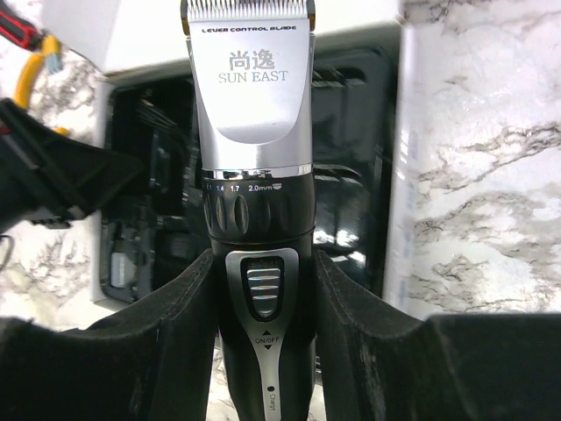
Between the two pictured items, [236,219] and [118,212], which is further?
[118,212]

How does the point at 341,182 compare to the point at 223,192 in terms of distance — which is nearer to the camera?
the point at 223,192

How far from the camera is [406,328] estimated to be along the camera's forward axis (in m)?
0.067

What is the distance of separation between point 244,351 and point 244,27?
11.1 centimetres

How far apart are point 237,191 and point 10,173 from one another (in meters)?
0.215

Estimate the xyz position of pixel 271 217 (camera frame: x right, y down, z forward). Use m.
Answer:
(-0.004, 0.002, 0.114)

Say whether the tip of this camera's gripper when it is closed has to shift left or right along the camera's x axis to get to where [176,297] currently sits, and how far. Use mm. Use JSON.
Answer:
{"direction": "left", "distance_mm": 22}

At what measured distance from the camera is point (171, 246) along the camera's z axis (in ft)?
0.976

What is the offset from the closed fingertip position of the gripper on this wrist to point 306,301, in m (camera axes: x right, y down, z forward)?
(0.015, 0.013, -0.022)

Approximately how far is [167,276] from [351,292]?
238 mm

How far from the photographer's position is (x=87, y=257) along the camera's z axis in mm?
408

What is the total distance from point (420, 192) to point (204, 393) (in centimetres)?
21.1

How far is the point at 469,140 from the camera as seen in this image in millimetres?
241

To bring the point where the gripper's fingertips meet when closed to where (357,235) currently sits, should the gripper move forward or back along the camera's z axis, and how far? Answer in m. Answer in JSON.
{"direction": "forward", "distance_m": 0.083}

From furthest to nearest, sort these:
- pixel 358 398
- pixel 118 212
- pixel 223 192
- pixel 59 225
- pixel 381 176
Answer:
pixel 118 212 → pixel 59 225 → pixel 381 176 → pixel 223 192 → pixel 358 398

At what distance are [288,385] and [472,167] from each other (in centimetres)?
19.6

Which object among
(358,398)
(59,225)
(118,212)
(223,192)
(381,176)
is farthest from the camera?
(118,212)

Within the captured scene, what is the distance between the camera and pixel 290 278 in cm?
12.0

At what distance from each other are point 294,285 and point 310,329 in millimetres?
23

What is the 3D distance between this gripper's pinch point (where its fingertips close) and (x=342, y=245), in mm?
100

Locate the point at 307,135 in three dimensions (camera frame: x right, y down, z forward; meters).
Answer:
(0.008, -0.026, 0.116)

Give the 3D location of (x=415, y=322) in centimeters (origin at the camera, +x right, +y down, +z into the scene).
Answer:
(2.8, 2.3, 7.1)

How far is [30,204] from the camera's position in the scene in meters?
0.252

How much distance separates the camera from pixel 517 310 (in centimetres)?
23.1

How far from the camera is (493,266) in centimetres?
23.7

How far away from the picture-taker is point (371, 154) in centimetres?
22.6

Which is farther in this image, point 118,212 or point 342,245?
point 118,212
